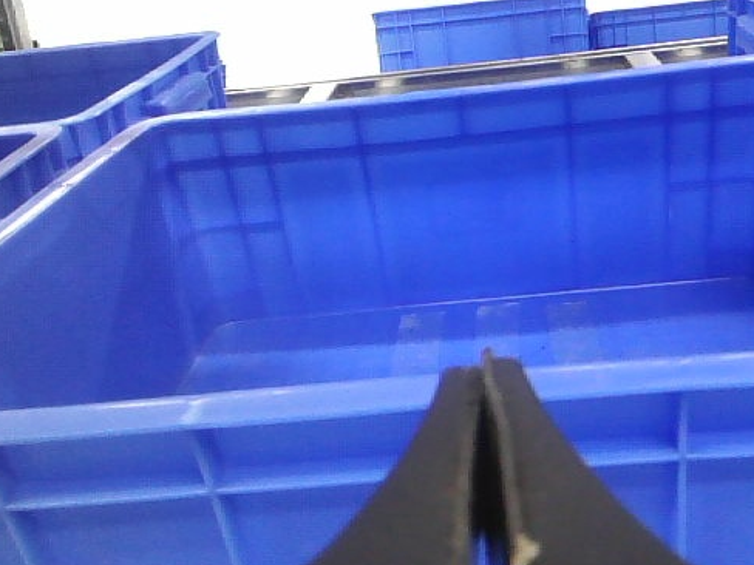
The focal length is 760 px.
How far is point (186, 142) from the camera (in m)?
0.51
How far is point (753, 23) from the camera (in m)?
0.70
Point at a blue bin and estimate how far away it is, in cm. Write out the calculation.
Pixel: (536, 25)
Edge pixels: (378, 43), (585, 20)
Size in the image = sqrt((585 - 378)**2 + (43 - 20)**2) = 208 px
Real size ~ 43.0 cm
Depth = focal length * real size / size in the image = 760 * 43.0 / 208 = 157.1 cm
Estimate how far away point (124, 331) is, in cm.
44.2
